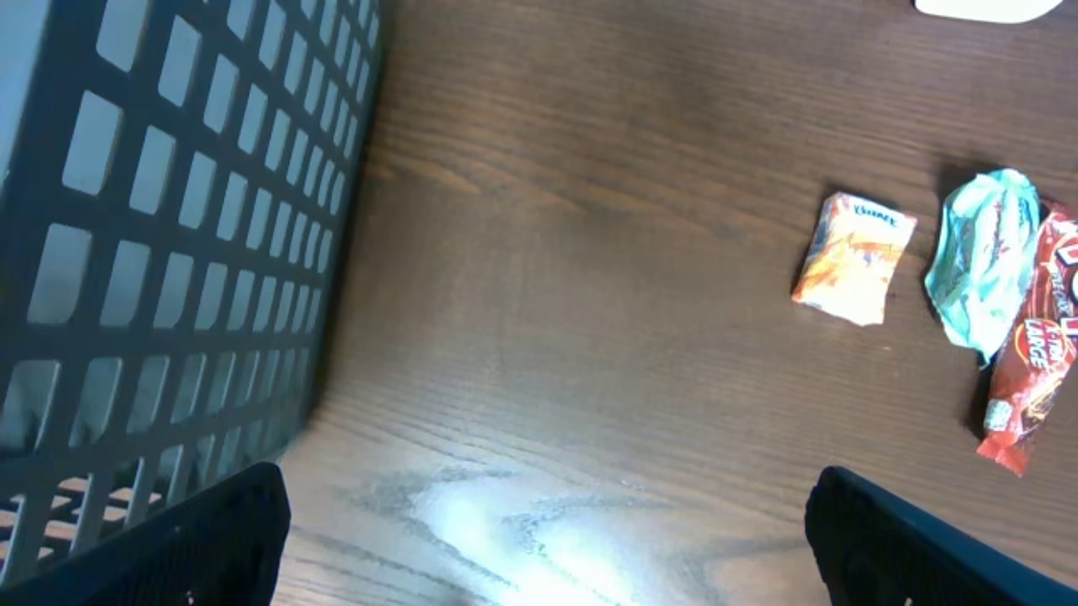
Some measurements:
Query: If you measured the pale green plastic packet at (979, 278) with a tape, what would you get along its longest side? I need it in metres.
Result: 0.116 metres.
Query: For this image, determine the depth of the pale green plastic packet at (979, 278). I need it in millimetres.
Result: 330 millimetres.
